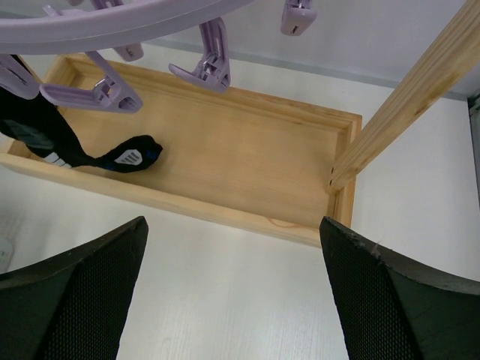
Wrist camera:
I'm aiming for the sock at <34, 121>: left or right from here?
Left.
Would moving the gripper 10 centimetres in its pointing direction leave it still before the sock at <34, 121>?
Yes.
